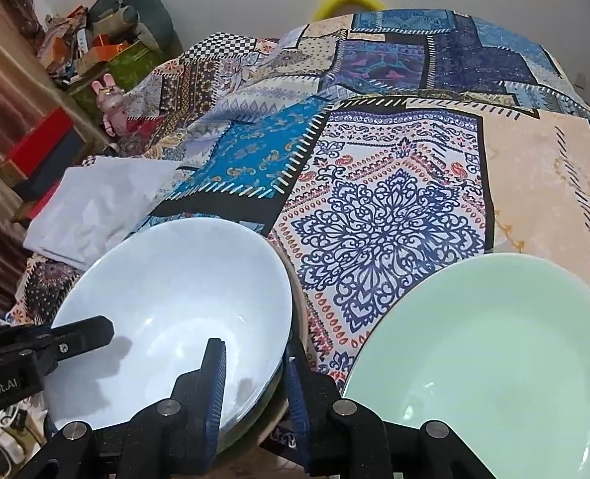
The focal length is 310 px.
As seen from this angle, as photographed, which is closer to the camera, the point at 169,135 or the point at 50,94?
the point at 169,135

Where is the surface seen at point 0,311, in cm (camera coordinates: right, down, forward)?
(-149.9, 32.5, 99.9)

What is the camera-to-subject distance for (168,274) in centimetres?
16.7

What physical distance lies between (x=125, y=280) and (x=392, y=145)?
10.01 inches

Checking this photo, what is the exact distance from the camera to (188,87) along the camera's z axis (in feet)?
2.63

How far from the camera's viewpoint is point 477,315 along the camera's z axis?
0.14 meters

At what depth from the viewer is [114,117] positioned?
805 millimetres

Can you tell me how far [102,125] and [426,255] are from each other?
5.692 feet

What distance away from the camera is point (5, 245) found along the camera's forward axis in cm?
101.1

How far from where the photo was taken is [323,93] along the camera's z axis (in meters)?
0.45

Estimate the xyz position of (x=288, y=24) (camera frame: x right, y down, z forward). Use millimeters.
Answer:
(16, -1072, 1252)

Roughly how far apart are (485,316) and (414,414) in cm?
6.7

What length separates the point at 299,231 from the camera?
9.47 inches

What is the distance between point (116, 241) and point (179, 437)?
57.1 centimetres

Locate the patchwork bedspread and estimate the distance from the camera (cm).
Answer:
(387, 204), 23.6 cm

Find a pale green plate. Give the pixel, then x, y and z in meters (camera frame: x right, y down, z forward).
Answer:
(492, 373), at (0.109, 0.066, 0.128)

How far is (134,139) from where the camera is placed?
0.80 metres

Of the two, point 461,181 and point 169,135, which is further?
point 169,135

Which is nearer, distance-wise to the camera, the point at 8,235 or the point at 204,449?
the point at 204,449
